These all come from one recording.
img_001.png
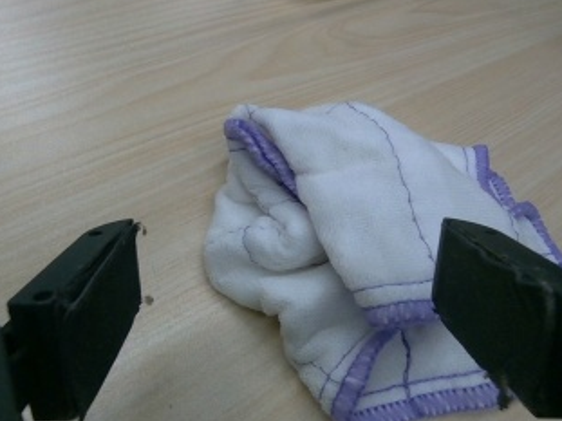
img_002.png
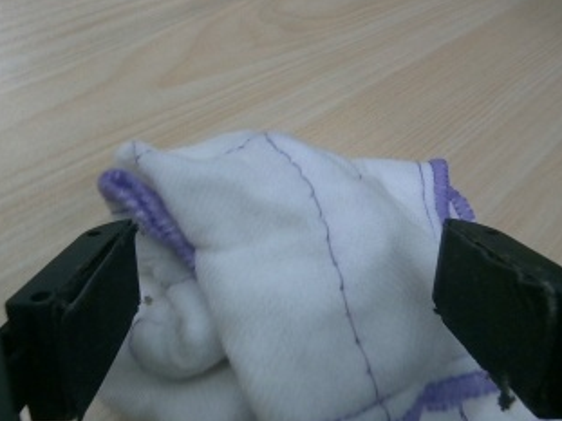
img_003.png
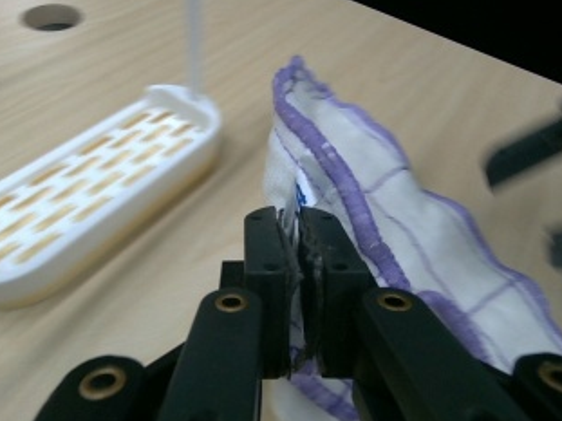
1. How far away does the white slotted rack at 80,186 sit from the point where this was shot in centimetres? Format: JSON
{"answer_cm": 20.3}
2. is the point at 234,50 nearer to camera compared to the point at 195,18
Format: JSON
{"answer": false}
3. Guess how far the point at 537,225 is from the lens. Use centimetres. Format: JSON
{"answer_cm": 26.3}
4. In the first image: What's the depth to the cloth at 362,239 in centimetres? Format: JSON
{"answer_cm": 12.4}
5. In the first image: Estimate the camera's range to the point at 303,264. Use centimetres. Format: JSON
{"answer_cm": 13.6}
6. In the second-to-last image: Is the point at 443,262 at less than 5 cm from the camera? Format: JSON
{"answer": false}
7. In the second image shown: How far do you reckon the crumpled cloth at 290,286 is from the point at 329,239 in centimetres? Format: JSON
{"answer_cm": 1.6}
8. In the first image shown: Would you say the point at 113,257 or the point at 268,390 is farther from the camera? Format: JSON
{"answer": "point at 268,390"}
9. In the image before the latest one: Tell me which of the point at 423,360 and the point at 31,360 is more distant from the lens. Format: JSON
{"answer": "point at 423,360"}
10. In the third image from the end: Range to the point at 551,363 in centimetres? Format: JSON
{"answer_cm": 6.4}
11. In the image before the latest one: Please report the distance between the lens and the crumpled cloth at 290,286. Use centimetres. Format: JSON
{"answer_cm": 9.0}
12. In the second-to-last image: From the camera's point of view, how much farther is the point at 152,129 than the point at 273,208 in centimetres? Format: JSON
{"answer_cm": 6.0}
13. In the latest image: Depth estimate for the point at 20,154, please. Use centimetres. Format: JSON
{"answer_cm": 22.5}
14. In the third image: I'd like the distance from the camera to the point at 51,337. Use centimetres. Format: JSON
{"answer_cm": 16.5}
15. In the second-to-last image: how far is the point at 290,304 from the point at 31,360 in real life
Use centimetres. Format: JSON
{"answer_cm": 5.0}
